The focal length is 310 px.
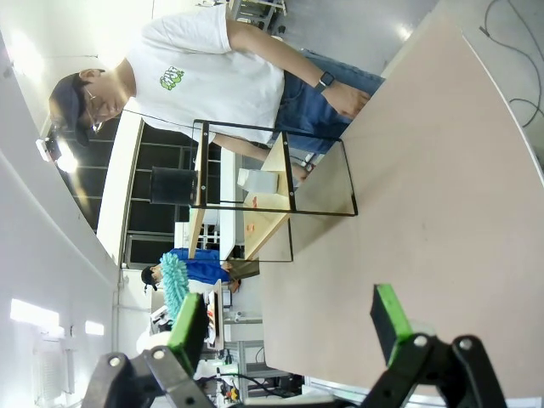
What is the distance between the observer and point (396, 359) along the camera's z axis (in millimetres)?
90

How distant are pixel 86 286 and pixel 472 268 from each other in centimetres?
435.3

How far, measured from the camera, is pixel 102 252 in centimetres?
437.4

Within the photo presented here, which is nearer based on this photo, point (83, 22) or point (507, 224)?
point (507, 224)

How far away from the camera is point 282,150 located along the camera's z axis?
657 millimetres

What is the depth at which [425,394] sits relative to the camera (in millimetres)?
392

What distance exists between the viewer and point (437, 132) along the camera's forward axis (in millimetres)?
430

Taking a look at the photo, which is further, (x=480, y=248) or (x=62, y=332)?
(x=62, y=332)

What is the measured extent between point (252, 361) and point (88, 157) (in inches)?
194.62

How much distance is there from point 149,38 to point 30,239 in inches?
93.05

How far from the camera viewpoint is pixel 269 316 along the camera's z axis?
1.189m

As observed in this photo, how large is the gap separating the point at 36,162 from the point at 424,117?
2.831 meters

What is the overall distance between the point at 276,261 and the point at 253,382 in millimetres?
1512

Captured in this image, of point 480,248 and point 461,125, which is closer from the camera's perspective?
point 480,248

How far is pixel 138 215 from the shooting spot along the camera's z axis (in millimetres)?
5520

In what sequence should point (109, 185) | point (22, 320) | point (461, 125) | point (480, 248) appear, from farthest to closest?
point (109, 185) > point (22, 320) > point (461, 125) > point (480, 248)

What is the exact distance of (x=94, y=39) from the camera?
3447 mm

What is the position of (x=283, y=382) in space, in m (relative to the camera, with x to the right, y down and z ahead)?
(0.092, 1.489, 2.338)

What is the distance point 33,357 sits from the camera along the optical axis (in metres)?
1.857

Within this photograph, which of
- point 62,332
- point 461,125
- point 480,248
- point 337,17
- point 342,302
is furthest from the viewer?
point 62,332

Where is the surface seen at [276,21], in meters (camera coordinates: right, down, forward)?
(0.061, -2.960, 4.159)

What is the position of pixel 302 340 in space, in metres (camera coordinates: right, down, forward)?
(0.090, 0.400, 0.875)

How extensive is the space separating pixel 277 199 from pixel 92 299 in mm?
4284
